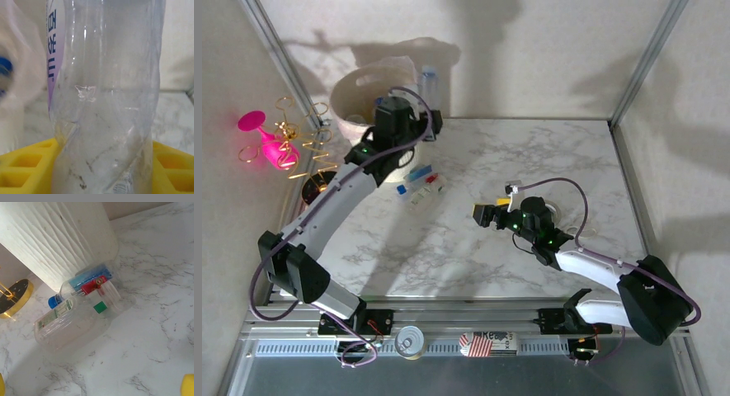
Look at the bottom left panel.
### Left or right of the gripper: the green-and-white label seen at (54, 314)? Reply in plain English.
Left.

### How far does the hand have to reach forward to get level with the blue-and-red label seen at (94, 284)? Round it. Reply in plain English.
Roughly 25 cm.

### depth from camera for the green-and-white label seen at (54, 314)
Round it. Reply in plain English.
I'd estimate 32 cm.

